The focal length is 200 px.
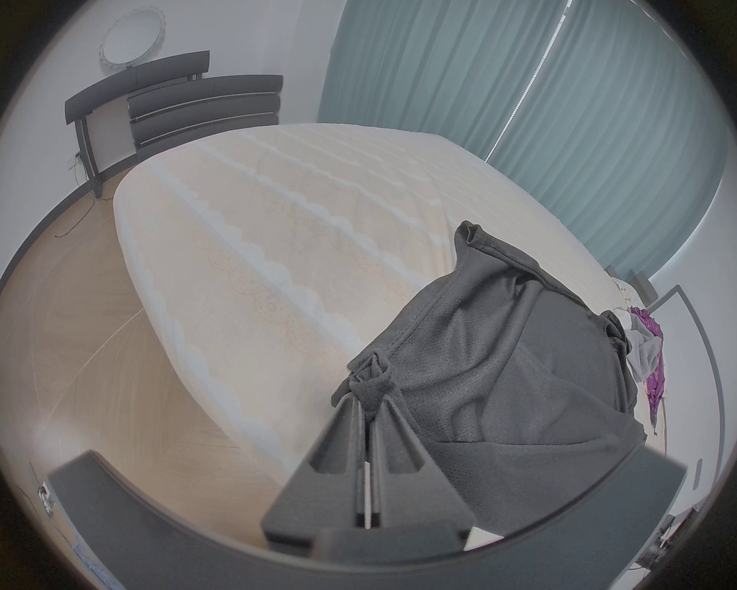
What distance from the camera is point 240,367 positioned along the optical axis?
0.305 feet

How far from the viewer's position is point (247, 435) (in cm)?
8.1

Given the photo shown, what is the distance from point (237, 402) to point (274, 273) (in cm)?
8.4

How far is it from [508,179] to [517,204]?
0.571 meters

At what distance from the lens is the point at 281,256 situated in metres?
0.137

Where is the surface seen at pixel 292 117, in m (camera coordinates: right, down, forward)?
(-0.710, -1.665, 1.403)

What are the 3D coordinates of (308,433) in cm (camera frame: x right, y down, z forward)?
(-3.0, 7.0, 8.6)

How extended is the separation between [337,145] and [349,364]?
1.243 feet

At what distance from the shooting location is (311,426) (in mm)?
88

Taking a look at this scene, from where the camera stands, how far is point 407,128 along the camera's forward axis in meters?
1.289

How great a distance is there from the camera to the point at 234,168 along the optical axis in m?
0.188

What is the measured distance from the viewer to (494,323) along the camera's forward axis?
15.1 cm

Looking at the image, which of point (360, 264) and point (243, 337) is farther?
point (360, 264)

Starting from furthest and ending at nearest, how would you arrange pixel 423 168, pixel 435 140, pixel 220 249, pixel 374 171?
pixel 435 140 → pixel 423 168 → pixel 374 171 → pixel 220 249

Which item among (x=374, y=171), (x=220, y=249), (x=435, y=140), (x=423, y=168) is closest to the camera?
(x=220, y=249)

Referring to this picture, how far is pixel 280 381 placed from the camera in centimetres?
9.5

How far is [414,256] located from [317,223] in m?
0.092

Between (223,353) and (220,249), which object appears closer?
(223,353)

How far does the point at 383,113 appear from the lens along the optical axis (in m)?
1.292

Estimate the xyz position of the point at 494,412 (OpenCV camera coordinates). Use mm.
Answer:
(84, 78, 106)

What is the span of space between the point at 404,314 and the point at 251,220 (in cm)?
14.6

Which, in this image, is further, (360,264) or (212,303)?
(360,264)

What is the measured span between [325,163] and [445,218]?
183 mm
